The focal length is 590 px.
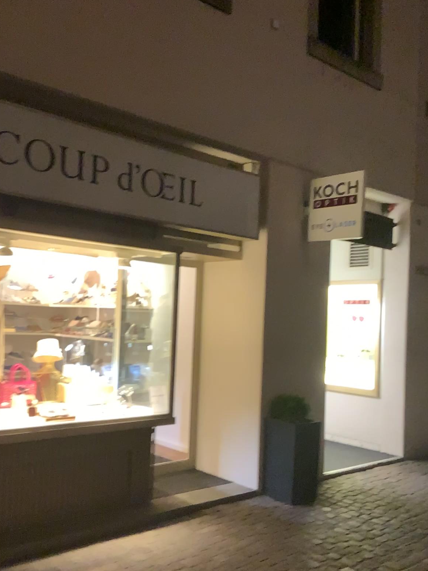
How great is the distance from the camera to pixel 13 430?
3.84 meters

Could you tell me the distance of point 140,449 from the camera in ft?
15.5

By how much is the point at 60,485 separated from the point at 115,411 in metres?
0.68

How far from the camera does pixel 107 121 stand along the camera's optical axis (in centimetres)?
437

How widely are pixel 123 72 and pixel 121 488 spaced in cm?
325

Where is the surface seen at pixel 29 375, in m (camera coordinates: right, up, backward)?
(-1.50, -0.73, -4.73)

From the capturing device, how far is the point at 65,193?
13.6 ft

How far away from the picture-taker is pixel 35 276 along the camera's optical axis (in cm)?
487

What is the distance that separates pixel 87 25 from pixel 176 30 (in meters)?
0.81

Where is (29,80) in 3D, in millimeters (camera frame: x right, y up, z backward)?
(-1214, 1351, -3886)

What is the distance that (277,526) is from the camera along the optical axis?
14.8 ft

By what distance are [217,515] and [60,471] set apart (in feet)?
4.23

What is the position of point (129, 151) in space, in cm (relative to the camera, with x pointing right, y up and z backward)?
(-65, 102, -451)

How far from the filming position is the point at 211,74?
16.1 ft

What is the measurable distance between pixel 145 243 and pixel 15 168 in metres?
1.23

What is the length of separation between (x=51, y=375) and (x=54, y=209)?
58.6 inches

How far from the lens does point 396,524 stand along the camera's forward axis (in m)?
4.70

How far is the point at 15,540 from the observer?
12.7 ft
